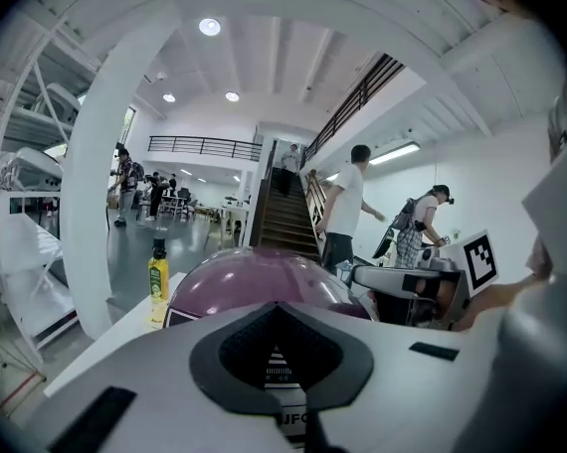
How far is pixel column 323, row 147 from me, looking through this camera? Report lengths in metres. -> About 3.813 metres from the camera.
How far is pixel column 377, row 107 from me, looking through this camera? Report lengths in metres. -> About 1.656 metres from the camera.
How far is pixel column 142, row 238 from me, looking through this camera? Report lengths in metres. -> About 2.125 metres from the camera.
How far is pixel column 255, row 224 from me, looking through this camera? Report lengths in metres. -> About 2.510 metres from the camera.
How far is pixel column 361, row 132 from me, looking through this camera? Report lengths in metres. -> About 2.159 metres from the camera.
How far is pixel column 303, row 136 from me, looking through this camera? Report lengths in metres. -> About 6.223 metres from the camera.
